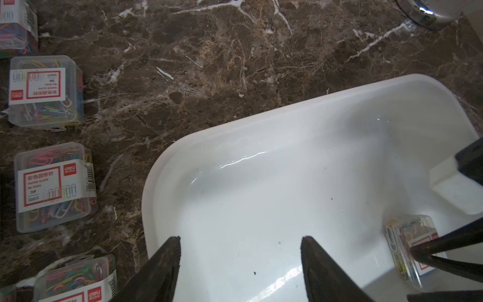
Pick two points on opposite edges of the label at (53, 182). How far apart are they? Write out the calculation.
True span ≈ 3.5 cm
Opposite edges: (50, 164), (58, 203)
Span in the image = √((58 − 50)² + (203 − 164)²) = 40 px
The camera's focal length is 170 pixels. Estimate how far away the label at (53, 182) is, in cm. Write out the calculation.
Depth = focal length × true span ÷ span in the image = 170 × 3.5 ÷ 40 = 14.9 cm
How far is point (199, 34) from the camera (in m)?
0.243
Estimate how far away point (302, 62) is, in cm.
26.3
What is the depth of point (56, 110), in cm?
17.1
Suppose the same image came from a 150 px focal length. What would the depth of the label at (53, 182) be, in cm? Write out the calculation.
Depth = focal length × true span ÷ span in the image = 150 × 3.5 ÷ 40 = 13.1 cm
